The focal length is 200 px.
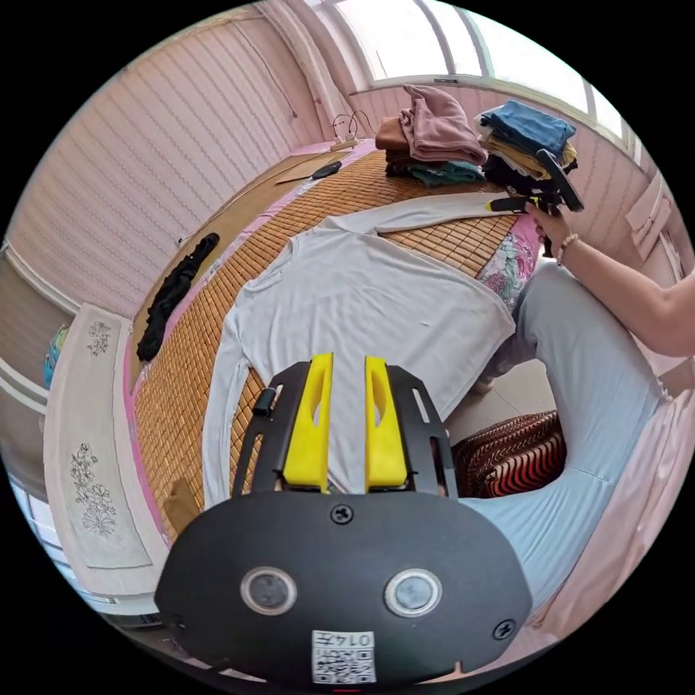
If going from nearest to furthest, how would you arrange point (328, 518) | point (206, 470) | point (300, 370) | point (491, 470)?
point (328, 518) < point (300, 370) < point (491, 470) < point (206, 470)

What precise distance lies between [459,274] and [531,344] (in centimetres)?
22.2

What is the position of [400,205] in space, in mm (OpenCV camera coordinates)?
(142, -427, 484)

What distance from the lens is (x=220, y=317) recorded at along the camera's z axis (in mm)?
557

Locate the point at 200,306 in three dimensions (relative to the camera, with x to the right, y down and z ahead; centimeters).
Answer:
(-57.0, -17.9, 63.4)

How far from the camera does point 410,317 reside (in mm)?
356

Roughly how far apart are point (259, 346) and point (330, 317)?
0.615ft

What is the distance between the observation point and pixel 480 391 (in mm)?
690

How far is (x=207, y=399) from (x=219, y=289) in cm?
40.2

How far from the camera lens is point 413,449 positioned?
68 millimetres

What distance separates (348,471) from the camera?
301mm

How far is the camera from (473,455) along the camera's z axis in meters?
0.40

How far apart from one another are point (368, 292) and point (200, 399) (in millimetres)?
522

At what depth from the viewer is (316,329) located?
0.40 metres

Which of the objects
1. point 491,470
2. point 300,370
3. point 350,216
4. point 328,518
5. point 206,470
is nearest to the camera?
point 328,518

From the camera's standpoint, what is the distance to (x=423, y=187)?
49.0 cm

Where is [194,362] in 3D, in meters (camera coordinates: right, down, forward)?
(-0.492, 0.026, 0.529)

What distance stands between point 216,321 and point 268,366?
31.4 cm

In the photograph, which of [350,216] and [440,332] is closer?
[440,332]

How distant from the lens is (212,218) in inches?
42.75

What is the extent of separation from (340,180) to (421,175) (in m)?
0.35

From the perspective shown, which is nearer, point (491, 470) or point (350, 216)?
point (491, 470)

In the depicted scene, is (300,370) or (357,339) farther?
(357,339)
